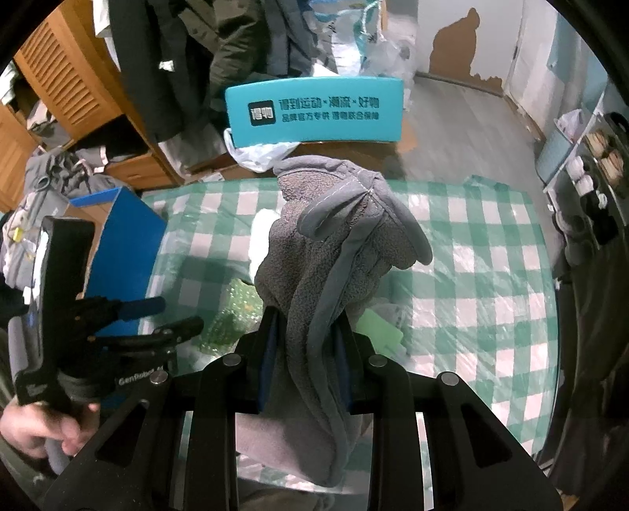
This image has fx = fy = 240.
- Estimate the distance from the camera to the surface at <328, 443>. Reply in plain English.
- Around 100 millimetres.
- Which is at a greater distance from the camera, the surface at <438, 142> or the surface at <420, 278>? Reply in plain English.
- The surface at <438, 142> is farther.
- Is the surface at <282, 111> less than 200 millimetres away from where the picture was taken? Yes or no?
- no
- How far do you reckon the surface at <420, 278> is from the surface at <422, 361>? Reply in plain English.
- About 101 millimetres, straight-line.
